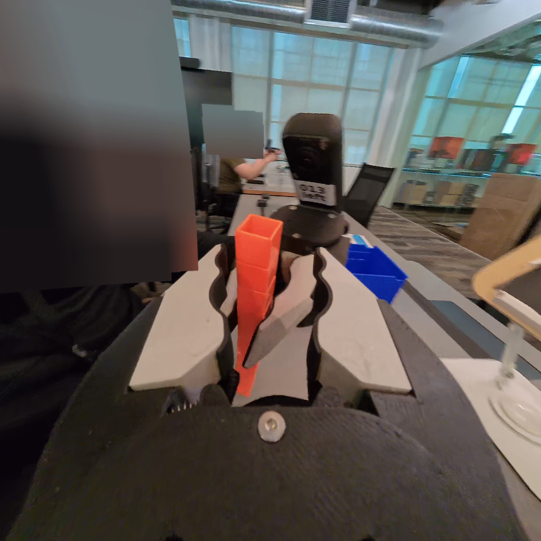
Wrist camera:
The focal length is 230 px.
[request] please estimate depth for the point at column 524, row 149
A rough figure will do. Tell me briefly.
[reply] That's 4.1m.
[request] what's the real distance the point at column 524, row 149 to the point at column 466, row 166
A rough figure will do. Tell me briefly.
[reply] Estimated: 0.8m.
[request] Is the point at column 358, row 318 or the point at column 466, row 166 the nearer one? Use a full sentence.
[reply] The point at column 358, row 318 is closer to the camera.
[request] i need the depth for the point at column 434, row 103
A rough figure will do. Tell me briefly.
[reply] 4.4m, roughly.
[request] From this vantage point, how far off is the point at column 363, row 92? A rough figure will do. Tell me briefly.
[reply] Close to 4.5m.
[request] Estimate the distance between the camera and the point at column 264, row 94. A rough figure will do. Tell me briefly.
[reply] 4.4m.
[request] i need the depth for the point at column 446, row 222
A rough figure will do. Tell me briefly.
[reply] It's roughly 3.9m from the lens.
